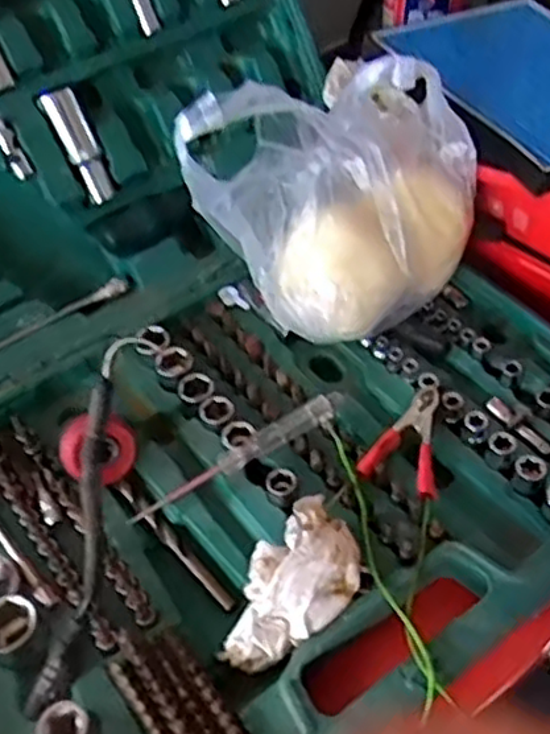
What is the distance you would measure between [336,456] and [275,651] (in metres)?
0.125

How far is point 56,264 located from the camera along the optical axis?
0.576 metres

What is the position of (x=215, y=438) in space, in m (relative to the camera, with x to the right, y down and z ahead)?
(-0.037, 0.045, 0.504)

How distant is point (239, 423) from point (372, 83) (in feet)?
0.715

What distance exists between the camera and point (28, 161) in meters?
0.542

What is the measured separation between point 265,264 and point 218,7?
21.3 centimetres

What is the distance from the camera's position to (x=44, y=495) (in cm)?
49.7

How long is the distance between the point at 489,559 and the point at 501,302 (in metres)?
0.214

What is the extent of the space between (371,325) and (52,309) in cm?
22.5

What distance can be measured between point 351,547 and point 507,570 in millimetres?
85

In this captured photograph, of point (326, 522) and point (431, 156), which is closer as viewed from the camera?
point (326, 522)

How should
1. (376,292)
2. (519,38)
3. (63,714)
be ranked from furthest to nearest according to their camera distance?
(519,38) > (376,292) > (63,714)

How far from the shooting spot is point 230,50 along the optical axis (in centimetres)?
61.0

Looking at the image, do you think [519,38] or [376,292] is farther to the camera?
[519,38]

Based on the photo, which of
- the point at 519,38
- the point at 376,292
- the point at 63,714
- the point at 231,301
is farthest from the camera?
the point at 519,38

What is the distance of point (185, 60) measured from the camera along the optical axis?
1.996 feet

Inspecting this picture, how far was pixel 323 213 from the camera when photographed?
50.3cm

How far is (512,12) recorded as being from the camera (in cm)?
64.8

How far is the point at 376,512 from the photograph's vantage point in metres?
0.478

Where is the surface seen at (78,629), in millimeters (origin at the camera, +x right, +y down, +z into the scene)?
(-106, 142, 432)

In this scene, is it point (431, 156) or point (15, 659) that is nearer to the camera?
point (15, 659)

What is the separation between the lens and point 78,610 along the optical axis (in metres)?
0.433

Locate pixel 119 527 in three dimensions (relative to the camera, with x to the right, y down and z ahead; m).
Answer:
(-0.093, 0.096, 0.477)
